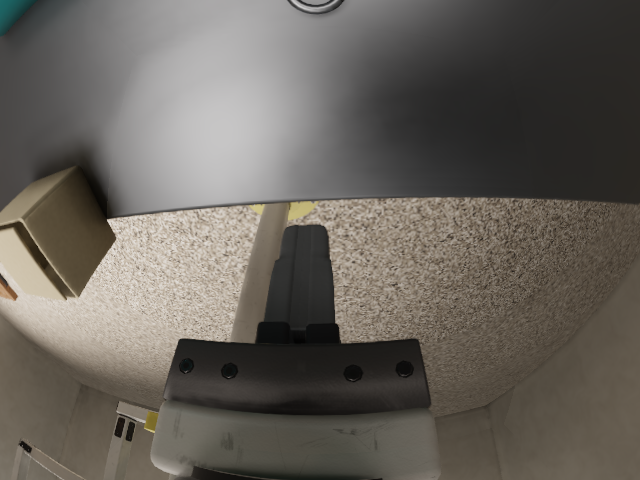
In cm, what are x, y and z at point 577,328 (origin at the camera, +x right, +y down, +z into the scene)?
(357.9, 123.0, 242.8)

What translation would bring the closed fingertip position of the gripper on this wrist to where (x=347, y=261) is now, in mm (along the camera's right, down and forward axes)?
(156, 118, 1347)

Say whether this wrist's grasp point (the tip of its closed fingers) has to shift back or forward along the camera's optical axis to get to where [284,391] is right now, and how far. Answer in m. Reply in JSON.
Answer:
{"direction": "back", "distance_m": 0.072}

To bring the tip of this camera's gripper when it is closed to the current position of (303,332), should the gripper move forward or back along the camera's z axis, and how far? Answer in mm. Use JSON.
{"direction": "back", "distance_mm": 46}

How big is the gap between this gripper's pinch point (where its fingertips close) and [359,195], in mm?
107

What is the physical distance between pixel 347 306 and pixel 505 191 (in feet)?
5.296

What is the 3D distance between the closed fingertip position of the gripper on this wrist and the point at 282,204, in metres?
0.866

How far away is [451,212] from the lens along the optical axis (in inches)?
49.44

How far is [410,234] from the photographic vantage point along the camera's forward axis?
1.351 meters

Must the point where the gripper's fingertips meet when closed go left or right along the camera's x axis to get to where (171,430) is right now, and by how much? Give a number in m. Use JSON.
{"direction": "left", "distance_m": 0.030}

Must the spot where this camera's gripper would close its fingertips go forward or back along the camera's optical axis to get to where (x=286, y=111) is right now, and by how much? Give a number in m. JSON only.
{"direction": "forward", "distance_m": 0.046}

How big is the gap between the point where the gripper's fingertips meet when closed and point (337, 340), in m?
0.062

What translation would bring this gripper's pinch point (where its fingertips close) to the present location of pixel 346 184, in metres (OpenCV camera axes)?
(0.028, -0.044, 0.086)

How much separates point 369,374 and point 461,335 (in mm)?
2542

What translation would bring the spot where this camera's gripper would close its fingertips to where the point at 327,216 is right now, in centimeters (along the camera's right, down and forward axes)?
(4.2, -11.0, 115.1)

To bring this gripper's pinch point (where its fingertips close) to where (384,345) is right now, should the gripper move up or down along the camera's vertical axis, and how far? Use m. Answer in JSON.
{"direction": "down", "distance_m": 0.029}

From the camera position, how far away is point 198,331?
2.040 metres

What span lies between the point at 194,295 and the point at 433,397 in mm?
3768

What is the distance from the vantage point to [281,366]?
63 mm

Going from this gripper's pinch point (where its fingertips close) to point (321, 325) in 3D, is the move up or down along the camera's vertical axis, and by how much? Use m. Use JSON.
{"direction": "down", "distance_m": 0.028}
